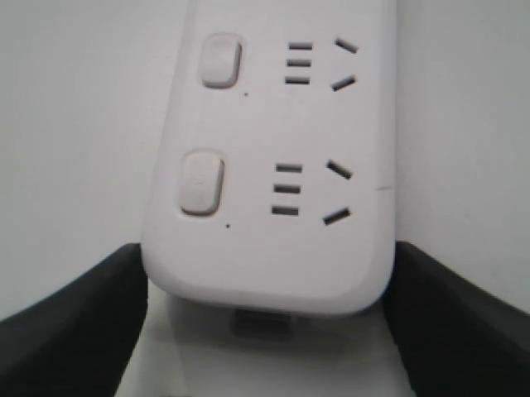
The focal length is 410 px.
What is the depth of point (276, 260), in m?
0.108
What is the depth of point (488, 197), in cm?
14.0
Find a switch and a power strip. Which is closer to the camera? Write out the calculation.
Switch: pixel (221, 49), depth ~ 13.3 cm
Power strip: pixel (269, 217), depth ~ 11.2 cm
Depths: 11.2 < 13.3
Closer: power strip
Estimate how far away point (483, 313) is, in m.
0.080
